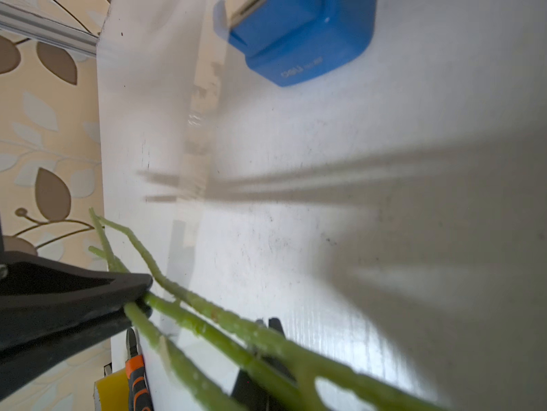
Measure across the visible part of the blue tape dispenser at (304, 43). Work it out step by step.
Physical span ≈ 5.5 cm
Edge pixels: (229, 43), (369, 43)
Span in the image = 369 - 229 = 140 px
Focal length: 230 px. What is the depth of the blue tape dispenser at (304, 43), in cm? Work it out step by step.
Depth = focal length × physical span / span in the image = 230 × 5.5 / 140 = 9.0 cm
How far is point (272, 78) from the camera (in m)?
0.109
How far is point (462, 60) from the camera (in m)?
0.067
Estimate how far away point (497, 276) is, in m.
0.066
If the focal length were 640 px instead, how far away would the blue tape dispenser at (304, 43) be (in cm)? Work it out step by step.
Depth = focal length × physical span / span in the image = 640 × 5.5 / 140 = 25.1 cm
